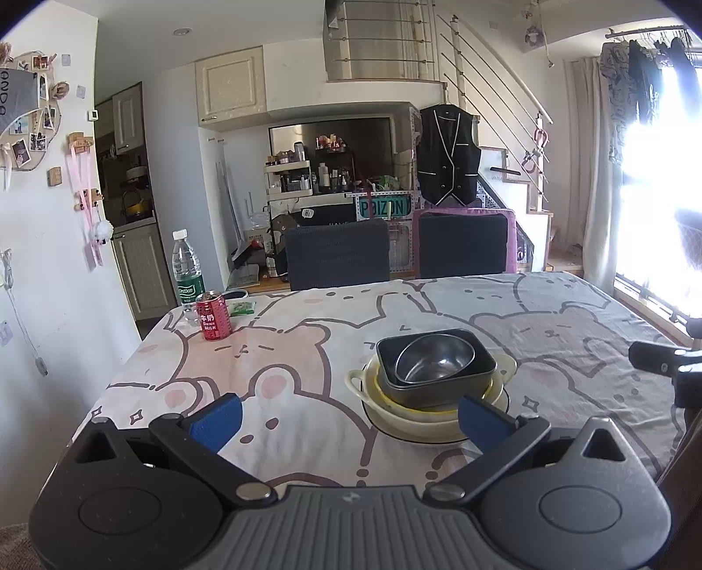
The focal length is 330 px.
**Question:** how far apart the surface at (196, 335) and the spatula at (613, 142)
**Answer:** Not in the image

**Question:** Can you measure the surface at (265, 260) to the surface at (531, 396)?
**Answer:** Approx. 242.5cm

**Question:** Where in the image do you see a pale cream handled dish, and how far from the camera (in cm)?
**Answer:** (428, 421), 34.5cm

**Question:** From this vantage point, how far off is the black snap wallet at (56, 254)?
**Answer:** No black snap wallet in view

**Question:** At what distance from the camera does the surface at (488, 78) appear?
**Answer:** Approx. 178.2cm

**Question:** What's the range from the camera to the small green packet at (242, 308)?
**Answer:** Approx. 79.5cm

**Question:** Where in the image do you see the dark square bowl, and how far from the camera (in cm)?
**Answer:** (431, 395), 35.2cm

